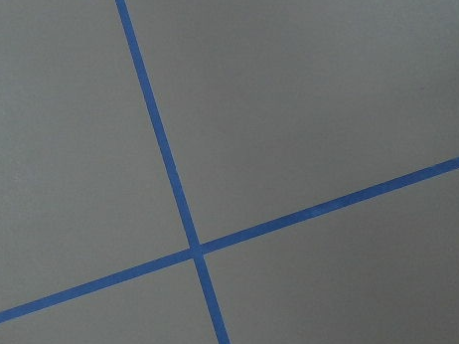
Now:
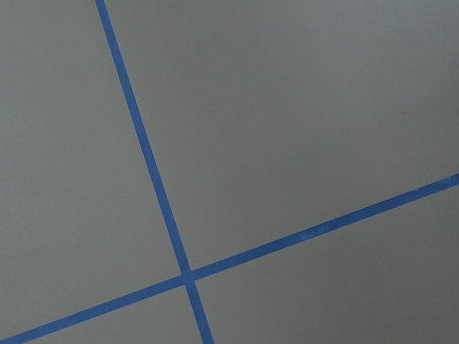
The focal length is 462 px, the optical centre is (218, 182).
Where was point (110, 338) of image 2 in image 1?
[116, 311]
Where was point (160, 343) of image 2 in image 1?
[167, 317]
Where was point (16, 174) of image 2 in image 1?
[21, 143]
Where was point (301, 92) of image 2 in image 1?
[316, 65]
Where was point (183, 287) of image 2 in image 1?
[191, 261]
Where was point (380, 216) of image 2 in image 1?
[394, 192]
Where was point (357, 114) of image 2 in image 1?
[373, 88]
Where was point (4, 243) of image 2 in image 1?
[9, 212]
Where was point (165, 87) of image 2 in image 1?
[176, 57]
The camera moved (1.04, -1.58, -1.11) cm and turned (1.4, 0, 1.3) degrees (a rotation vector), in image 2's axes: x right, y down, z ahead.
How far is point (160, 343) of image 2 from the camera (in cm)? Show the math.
Match in image 1: (167, 317)
Lens distortion: small
With the camera's turn undone = (167, 317) rotated by (-1.4, 0, -1.3) degrees = (170, 330)
Disparity in y = 330 − 343 = -13 px
Pixels from centre = 330 − 182 = 148 px
Depth = (focal length × move down − pixels from centre × move ahead) ÷ disparity = (462 × (-1.58) − 148 × (-1.11)) ÷ (-13) = (-729.96 − (-164.28)) ÷ (-13) = -565.68 ÷ (-13) = 43.5 cm
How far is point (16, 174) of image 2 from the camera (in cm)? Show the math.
Match in image 1: (21, 143)
Lens distortion: small
With the camera's turn undone = (21, 143) rotated by (-1.4, 0, -1.3) degrees = (21, 159)
Disparity in y = 159 − 174 = -15 px
Pixels from centre = 159 − 182 = -23 px
Depth = (focal length × move down − pixels from centre × move ahead) ÷ disparity = (462 × (-1.58) − (-23) × (-1.11)) ÷ (-15) = (-729.96 − 25.53) ÷ (-15) = -755.49 ÷ (-15) = 50.4 cm
